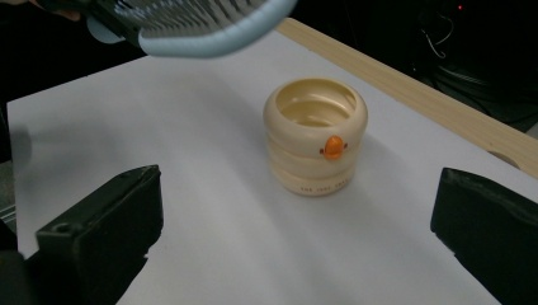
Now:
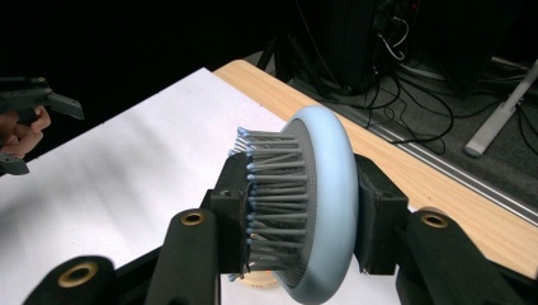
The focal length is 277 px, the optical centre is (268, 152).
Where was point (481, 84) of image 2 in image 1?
[527, 92]
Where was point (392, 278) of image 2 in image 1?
hidden
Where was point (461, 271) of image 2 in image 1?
on the gripper
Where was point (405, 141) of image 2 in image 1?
hidden
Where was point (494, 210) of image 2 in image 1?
out of view
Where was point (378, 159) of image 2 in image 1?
[431, 105]
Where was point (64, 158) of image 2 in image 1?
[112, 79]
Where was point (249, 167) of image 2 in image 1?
moved
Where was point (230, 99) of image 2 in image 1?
[279, 45]
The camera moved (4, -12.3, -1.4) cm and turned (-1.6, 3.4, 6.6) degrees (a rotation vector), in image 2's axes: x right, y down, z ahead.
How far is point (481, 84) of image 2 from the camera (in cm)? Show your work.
Same point in image 1: (527, 92)
Lens distortion: small
With the camera's turn undone = (527, 92) rotated by (1.6, -3.4, -6.6) degrees = (491, 60)
Disparity in y = 60 − 84 = -24 px
Pixels from centre = 60 − 152 = -92 px
Depth = (focal length × move down − pixels from centre × move ahead) / disparity = (277 × (-12.3) − (-92) × (-1.4)) / (-24) = (-3407.1 − 128.8) / (-24) = -3535.9 / (-24) = 147.3 cm
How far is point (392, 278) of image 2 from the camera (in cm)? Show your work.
Same point in image 1: hidden, so can't triangulate
Depth by eye ≈ 32.0 cm
